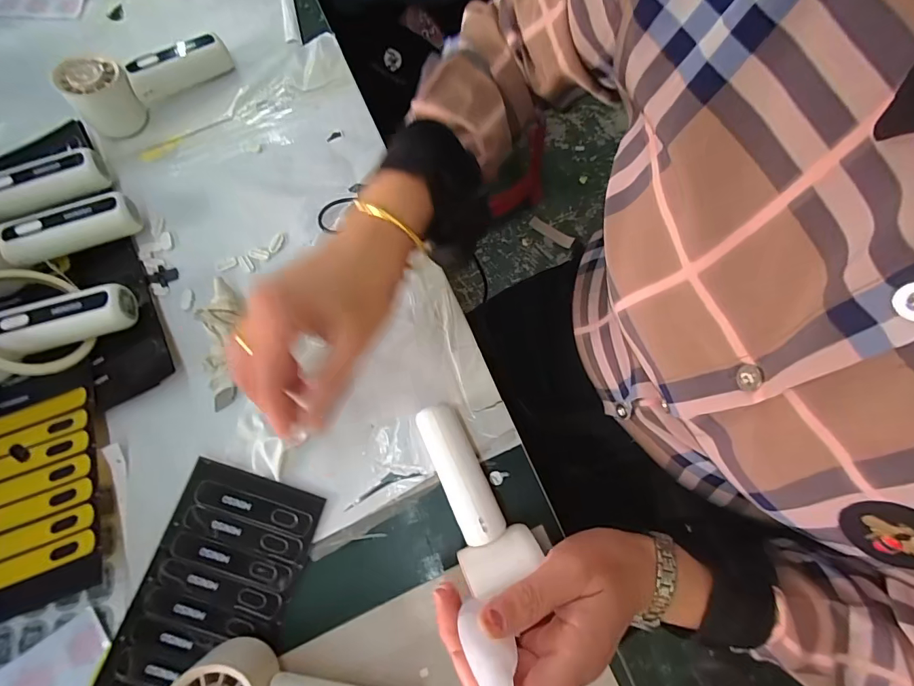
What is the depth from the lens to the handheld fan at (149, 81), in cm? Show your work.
Edge pixels: (60, 92), (234, 61)
Actual size parallel to the image plane ≈ 18.0 cm
Apparent size = √((234 - 60)² + (92 - 61)²) = 177 px
Focal length ≈ 420 px
Depth = focal length × actual size / apparent size = 420 × 18.0 / 177 = 42.7 cm
